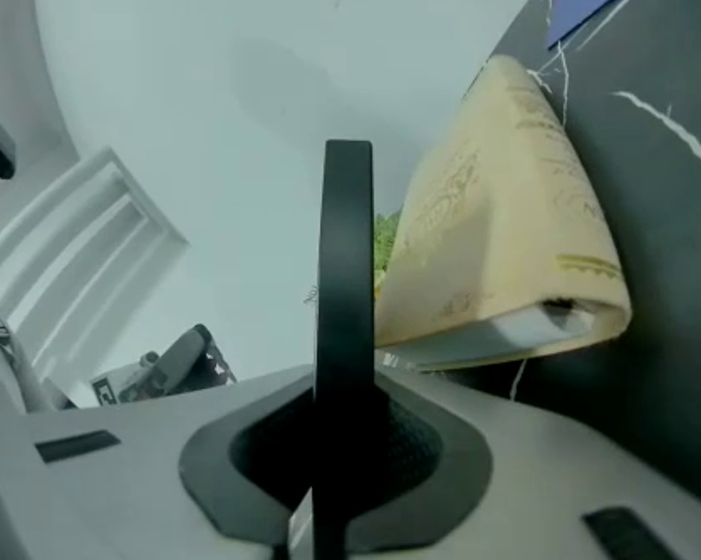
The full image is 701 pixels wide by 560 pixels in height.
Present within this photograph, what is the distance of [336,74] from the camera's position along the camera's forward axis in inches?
16.96

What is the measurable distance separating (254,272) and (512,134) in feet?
4.39

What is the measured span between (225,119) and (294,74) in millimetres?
278

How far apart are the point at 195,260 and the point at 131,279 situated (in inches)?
14.72

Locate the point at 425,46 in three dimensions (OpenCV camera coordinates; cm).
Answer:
(14.4, -43.0, 34.0)

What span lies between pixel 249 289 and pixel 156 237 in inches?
25.88

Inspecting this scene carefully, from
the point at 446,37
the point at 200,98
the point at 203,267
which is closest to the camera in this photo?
the point at 446,37

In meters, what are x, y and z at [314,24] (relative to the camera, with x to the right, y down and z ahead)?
(-0.074, -0.507, 0.349)

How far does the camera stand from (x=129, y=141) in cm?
76.7

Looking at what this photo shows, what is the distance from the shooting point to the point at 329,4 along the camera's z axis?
1.014 ft

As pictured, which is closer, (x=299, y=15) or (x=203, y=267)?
(x=299, y=15)

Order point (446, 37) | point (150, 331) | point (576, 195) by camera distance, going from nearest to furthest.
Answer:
point (576, 195), point (446, 37), point (150, 331)

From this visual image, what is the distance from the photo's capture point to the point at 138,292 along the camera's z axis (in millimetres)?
1132

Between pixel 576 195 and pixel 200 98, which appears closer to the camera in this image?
pixel 576 195

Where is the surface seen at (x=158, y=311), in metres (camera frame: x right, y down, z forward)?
(-0.979, 0.193, 1.138)

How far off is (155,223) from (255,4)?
137.9cm

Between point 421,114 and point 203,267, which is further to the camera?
point 203,267

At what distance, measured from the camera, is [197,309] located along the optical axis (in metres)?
1.21

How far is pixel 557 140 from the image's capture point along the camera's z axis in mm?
82

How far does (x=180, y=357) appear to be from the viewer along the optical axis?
0.811ft

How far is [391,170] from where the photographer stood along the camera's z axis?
0.59 metres

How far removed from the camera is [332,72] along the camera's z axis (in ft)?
1.41

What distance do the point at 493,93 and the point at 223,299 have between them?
1.41 meters
